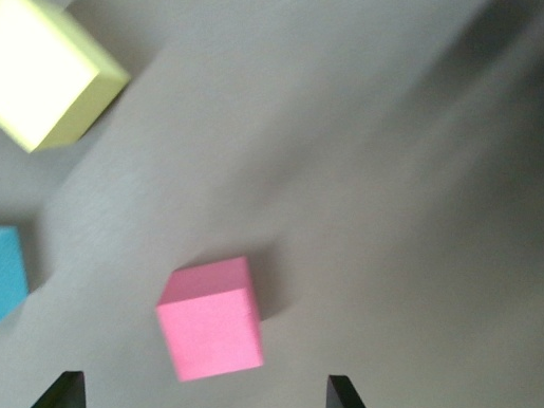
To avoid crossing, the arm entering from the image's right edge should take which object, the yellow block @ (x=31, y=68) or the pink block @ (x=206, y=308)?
the pink block
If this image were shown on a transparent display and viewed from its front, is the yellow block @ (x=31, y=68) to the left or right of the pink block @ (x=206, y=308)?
left
